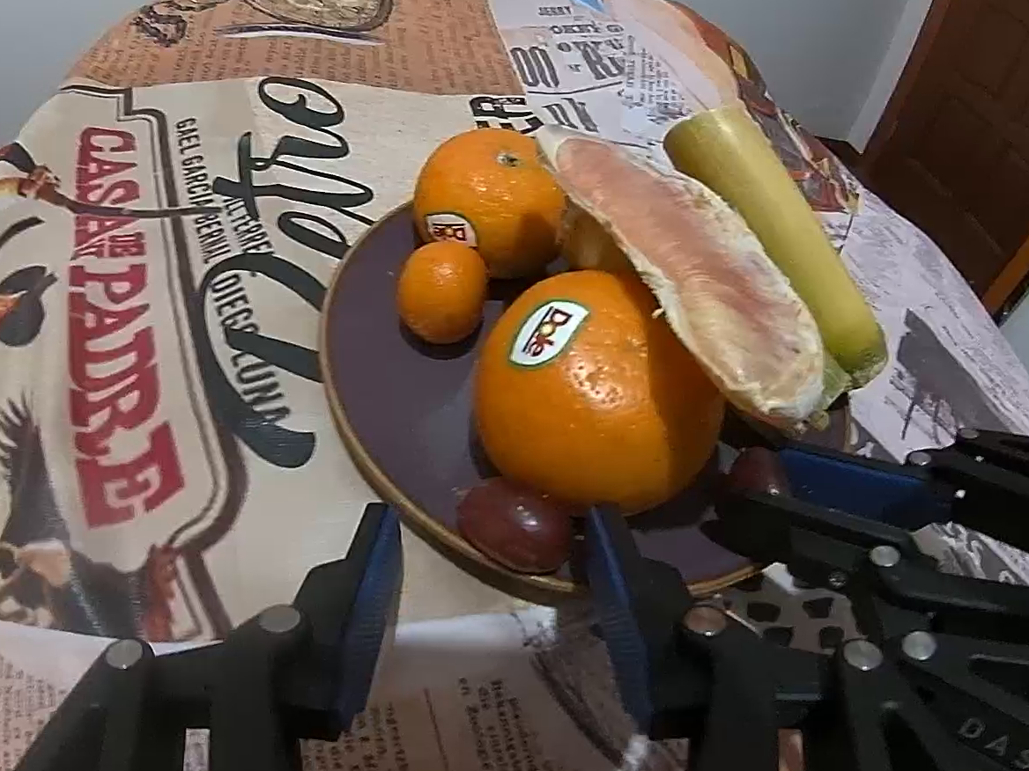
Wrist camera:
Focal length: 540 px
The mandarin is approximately 29 millimetres in width.
